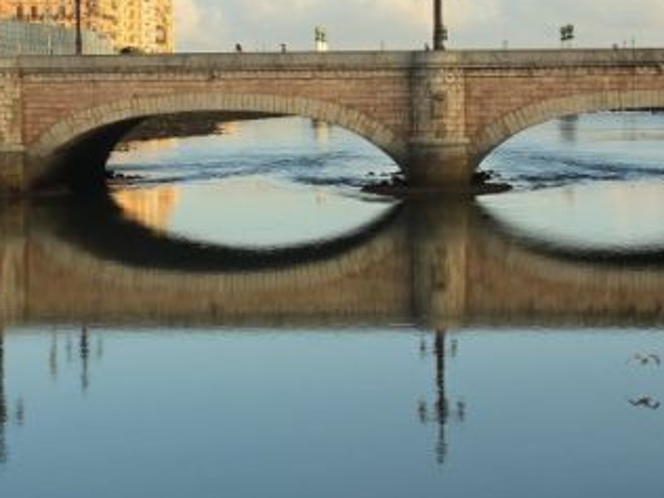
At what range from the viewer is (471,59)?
214 feet

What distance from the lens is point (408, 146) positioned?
6571 centimetres

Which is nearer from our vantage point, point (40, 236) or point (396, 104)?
point (40, 236)

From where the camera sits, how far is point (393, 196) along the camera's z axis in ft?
226

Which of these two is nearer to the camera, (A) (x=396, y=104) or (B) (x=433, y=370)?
(B) (x=433, y=370)

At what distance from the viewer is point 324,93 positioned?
65853 millimetres

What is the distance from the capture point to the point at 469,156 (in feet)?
215

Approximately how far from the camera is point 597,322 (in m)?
37.8

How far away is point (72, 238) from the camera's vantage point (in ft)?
183

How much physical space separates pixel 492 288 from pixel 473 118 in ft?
77.8

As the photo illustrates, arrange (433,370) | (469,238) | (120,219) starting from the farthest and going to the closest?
(120,219) > (469,238) > (433,370)

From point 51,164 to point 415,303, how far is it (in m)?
32.9

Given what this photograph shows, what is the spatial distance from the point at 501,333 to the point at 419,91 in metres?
29.8

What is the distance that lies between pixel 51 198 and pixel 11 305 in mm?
29522

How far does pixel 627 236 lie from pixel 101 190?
31330mm

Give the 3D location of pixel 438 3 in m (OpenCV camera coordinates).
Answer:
(4.39, -10.16, 65.78)

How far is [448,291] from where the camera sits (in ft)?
140

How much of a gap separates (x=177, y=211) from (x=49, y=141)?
20.3 feet

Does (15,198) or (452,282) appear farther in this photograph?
(15,198)

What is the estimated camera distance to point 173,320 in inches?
1537

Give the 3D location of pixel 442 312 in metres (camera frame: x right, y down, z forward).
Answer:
(2.72, 1.55, 39.34)

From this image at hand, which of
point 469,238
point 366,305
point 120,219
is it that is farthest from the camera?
point 120,219

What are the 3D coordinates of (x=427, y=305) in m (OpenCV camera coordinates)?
(2.42, 1.43, 40.34)
